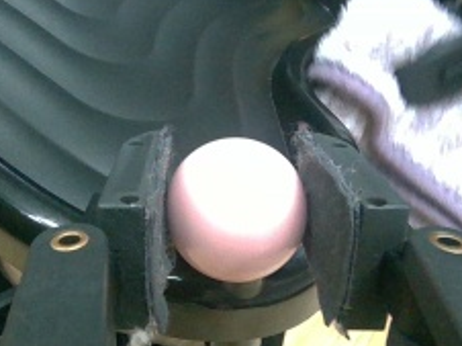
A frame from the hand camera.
How far from the camera would you say the pale pink ball at (234, 207) is?
A) 52 mm
B) 31 mm
C) 89 mm
C
Give your best guess for how wide the pale pink ball at (234, 207) is.
A) 3 mm
B) 13 mm
C) 6 mm
D) 29 mm
D
Can you tell how far the fluffy white-and-lilac cloth at (442, 125) is from the camera?
A) 193 mm
B) 420 mm
C) 89 mm
D) 41 mm
A
